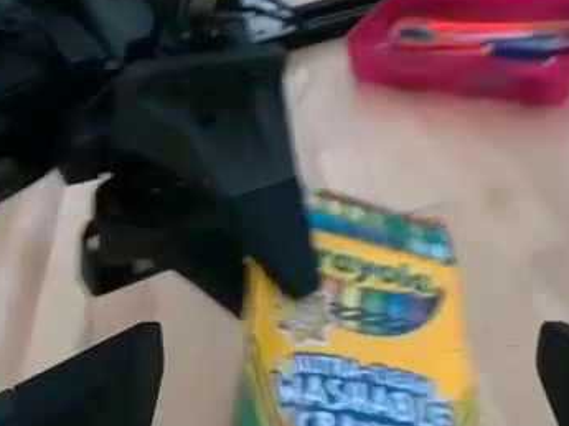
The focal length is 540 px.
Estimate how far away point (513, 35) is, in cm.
50.8
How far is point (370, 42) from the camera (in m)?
0.514
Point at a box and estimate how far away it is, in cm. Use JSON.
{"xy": [362, 365], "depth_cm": 14.4}
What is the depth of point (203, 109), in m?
0.161
